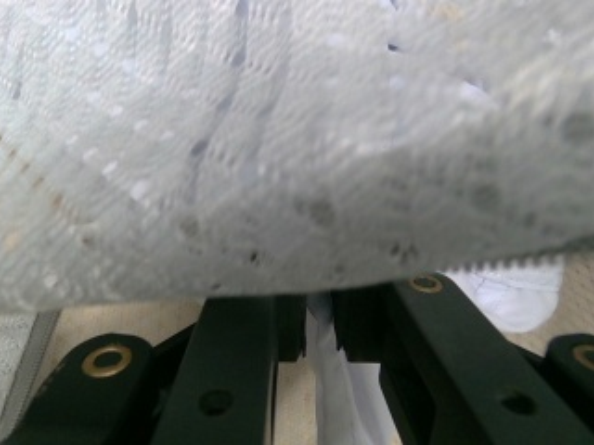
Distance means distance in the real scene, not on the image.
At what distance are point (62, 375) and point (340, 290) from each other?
0.161ft

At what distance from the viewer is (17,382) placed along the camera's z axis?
0.113m

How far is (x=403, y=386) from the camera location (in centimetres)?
6.9

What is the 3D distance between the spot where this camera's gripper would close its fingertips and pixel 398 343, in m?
0.045

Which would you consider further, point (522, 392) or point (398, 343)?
point (398, 343)

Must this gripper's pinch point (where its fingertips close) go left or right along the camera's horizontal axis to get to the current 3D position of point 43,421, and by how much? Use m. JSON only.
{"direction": "left", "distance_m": 0.038}

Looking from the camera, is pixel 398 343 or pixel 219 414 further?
pixel 398 343

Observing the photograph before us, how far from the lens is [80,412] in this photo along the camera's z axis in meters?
0.049

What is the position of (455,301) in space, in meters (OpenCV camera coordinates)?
(0.027, 0.014, 0.070)

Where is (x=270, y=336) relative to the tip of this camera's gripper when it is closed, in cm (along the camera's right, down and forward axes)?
(-1.1, 1.6, -4.9)

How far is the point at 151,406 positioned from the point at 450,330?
46 mm

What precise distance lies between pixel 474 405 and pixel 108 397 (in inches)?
1.79

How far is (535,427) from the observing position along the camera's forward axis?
45 millimetres

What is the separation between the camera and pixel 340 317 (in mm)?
81

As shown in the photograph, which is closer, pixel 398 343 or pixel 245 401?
pixel 245 401

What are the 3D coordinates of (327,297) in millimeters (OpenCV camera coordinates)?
(6, 16, 87)

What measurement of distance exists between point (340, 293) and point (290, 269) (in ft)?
0.036

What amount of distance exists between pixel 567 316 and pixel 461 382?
0.503ft

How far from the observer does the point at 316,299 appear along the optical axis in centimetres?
8.7

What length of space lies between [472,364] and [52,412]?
55 mm

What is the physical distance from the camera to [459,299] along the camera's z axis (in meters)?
0.070

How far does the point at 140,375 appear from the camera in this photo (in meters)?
0.055

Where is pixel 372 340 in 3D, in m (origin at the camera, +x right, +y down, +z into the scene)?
(0.015, 0.023, 0.080)

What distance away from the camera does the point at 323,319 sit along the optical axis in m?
0.087
